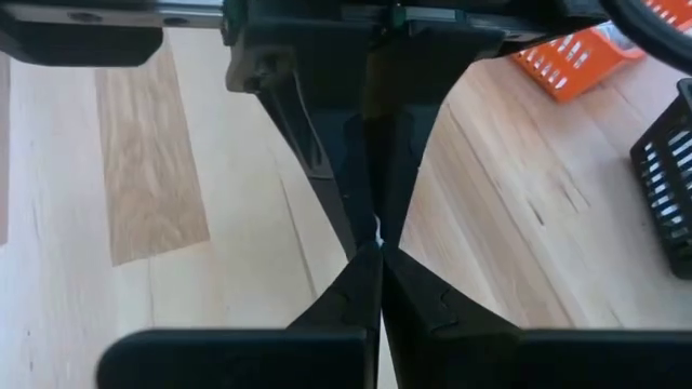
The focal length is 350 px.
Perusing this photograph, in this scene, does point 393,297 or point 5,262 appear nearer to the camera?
point 393,297

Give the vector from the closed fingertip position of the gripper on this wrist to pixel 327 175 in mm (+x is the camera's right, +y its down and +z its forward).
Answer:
(-17, -25, -3)

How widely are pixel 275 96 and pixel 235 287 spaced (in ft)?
0.345

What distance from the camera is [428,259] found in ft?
0.611

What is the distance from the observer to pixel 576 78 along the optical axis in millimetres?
223

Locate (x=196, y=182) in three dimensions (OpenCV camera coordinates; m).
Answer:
(-0.083, -0.008, 0.190)

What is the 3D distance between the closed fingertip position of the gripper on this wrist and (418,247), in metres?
0.085

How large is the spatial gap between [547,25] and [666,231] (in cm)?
17.6

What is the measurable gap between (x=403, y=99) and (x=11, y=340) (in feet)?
0.622

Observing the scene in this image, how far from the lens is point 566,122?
0.795ft

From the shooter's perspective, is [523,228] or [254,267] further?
[523,228]

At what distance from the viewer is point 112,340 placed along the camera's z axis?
15.3 cm

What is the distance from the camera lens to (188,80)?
0.220m

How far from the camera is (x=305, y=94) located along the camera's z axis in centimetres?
9.2

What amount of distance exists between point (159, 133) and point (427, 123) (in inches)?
6.32

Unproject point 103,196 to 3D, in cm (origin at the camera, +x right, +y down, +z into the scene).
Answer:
(-12.7, 0.0, 18.1)

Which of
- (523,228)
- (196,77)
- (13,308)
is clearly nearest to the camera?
(13,308)

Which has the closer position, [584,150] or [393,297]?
[393,297]

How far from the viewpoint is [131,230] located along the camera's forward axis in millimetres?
175

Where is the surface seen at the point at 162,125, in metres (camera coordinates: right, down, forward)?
(-0.108, -0.041, 0.203)

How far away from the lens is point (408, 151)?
11.1cm

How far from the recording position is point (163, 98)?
0.211m

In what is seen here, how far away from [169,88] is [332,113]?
0.539 feet

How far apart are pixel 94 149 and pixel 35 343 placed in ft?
0.322

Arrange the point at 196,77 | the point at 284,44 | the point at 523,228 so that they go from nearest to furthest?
the point at 284,44 → the point at 523,228 → the point at 196,77

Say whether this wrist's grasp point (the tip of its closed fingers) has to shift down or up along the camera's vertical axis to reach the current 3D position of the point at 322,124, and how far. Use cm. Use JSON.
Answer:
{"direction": "up", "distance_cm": 3.9}

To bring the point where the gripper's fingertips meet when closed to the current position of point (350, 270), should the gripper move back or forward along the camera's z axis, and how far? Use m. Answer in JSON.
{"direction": "back", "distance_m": 0.025}
